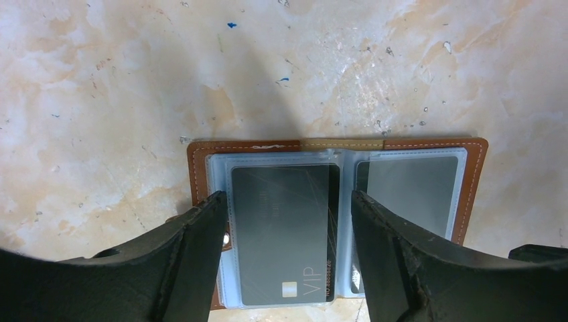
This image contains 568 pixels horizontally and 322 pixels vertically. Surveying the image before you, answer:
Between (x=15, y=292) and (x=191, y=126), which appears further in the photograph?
(x=191, y=126)

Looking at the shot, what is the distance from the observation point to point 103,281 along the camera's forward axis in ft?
0.168

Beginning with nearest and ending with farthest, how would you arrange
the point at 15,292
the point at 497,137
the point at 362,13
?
the point at 15,292
the point at 362,13
the point at 497,137

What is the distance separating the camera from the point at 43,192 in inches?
5.87

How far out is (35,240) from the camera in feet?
0.516

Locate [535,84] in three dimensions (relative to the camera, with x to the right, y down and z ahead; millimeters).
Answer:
(133, -41, 154)

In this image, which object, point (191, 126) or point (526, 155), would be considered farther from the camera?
point (526, 155)

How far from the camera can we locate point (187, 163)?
0.496 feet

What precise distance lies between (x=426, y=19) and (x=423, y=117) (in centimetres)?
4.8

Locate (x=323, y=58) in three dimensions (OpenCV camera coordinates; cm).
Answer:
(1.7, -5.0, 14.0)

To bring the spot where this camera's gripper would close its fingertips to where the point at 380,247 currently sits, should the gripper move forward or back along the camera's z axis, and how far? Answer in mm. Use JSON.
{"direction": "back", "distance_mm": 47}

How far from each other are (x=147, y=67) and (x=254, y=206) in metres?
0.084

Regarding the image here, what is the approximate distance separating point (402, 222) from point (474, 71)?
0.331 feet

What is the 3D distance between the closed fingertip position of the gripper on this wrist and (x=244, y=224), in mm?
27

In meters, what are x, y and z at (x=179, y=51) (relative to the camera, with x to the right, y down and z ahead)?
(-0.051, -0.051, 0.134)

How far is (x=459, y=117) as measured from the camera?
0.512 feet

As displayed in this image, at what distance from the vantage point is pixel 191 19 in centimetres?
13.0

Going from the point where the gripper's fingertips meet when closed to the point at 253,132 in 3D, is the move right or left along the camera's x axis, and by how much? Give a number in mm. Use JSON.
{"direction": "left", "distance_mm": 18}

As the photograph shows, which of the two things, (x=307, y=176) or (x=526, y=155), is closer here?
(x=307, y=176)

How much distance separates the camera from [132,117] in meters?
0.141

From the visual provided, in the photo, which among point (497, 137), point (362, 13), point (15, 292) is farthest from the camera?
point (497, 137)

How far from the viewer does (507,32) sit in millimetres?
144

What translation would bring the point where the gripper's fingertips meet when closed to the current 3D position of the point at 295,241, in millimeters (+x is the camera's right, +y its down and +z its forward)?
(3, 24, 7)

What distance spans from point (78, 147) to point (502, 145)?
22.9 centimetres

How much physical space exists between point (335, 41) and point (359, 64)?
0.053ft

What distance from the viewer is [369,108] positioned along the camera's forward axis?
150 mm

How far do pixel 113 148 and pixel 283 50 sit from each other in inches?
3.86
